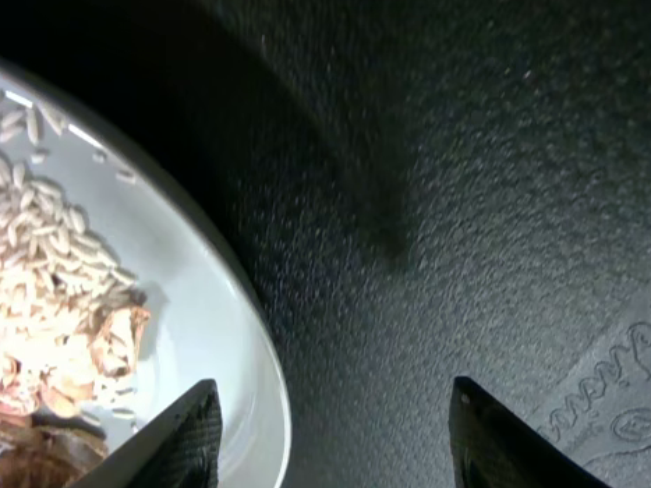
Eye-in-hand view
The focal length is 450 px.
- Let me know the depth of the surface at (611, 96). A rough figure will do. Tell me briefly.
- Roughly 9 cm.
- Please identify which of the surface at (445, 17) and the surface at (62, 382) is nearest the camera. Tell me briefly.
- Closer: the surface at (445, 17)
- How far into the scene is the surface at (395, 414), counting from the camera? A rough figure will do. Tell me briefly.
- That's 13 cm.
- Find the distance between the surface at (187, 41) and the camera. A rough figure will do. Tell me briefly.
- The camera is 9 cm from the surface at (187, 41).
- please estimate depth for the surface at (480, 161)
A rough figure will do. Tell me briefly.
- I'd say 9 cm.
